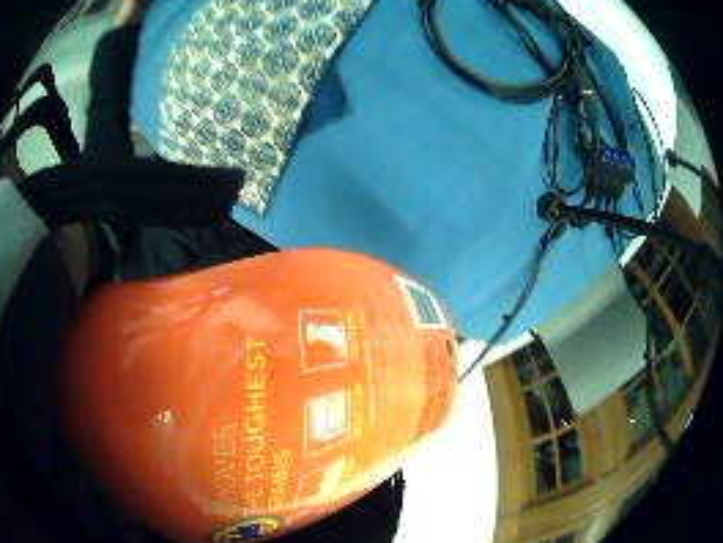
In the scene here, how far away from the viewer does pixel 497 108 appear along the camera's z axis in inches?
5.54

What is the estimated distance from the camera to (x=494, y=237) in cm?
22.4

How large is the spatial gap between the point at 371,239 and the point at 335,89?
17.2cm

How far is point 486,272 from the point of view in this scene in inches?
10.05

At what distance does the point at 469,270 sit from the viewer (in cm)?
25.7

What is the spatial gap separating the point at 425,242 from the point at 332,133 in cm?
16.2

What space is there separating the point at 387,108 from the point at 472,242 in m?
0.177

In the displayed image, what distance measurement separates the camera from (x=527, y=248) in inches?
8.79

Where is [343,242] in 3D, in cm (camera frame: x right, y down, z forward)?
(-2.2, -3.7, 26.1)

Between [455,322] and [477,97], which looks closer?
[477,97]

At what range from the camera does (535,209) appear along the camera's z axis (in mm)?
193

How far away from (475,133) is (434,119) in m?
0.044

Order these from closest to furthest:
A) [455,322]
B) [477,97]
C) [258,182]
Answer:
1. [477,97]
2. [258,182]
3. [455,322]

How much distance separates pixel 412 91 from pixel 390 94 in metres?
0.021

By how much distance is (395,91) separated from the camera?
0.492 feet

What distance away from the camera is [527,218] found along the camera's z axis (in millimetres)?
201

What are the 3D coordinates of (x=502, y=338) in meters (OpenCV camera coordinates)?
(0.256, 0.123, 0.324)

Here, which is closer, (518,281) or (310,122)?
(310,122)

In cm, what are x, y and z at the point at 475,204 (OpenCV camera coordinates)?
(12.7, -7.3, 20.6)

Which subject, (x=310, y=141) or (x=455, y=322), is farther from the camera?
(x=455, y=322)

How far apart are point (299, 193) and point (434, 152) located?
155 millimetres

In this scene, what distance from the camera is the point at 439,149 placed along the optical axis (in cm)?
17.8

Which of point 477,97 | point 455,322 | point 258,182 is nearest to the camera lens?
point 477,97
